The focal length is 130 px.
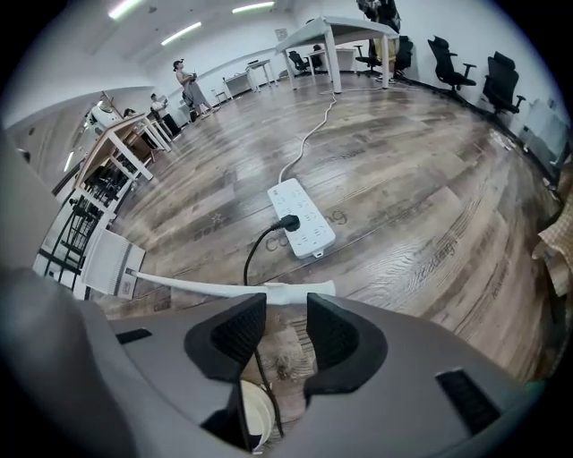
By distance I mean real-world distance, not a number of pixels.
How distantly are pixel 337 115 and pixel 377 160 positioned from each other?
495 mm

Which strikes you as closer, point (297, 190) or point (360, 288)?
point (360, 288)

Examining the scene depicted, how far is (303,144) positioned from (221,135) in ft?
2.850

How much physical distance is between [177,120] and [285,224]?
7.108 metres

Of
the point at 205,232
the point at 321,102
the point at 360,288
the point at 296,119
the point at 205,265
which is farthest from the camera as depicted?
the point at 321,102

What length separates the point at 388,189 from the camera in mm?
316

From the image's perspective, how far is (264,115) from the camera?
947 mm

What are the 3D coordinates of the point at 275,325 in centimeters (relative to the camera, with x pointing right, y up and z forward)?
(-1.8, -19.6, 23.0)

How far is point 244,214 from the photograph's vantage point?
15.61 inches

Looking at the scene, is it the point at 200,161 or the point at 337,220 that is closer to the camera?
the point at 337,220

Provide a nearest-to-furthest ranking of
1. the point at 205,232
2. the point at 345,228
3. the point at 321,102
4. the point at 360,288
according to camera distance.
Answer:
the point at 360,288 → the point at 345,228 → the point at 205,232 → the point at 321,102

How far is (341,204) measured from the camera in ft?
1.083

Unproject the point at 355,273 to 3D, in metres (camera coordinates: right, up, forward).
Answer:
(0.142, -0.094, 0.241)

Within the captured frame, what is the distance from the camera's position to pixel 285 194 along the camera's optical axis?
0.354 m

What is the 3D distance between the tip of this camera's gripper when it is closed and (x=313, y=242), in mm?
175

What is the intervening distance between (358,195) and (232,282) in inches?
15.34

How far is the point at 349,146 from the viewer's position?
1.475 feet

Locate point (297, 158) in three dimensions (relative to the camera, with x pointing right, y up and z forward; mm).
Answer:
(50, 252, 473)

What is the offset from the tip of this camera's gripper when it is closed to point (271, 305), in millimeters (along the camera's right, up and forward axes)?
(-19, -109, 145)

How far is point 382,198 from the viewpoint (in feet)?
1.009

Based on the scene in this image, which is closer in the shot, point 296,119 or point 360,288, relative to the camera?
point 360,288

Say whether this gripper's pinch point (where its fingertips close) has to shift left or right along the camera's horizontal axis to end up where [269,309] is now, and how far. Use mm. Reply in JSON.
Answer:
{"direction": "left", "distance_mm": 24}

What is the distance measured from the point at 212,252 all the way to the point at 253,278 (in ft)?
0.513

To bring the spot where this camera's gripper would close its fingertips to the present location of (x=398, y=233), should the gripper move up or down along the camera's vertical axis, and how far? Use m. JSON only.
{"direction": "up", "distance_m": 0.037}

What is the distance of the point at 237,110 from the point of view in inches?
61.72

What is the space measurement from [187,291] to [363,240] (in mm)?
471

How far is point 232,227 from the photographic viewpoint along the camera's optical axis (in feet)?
1.254
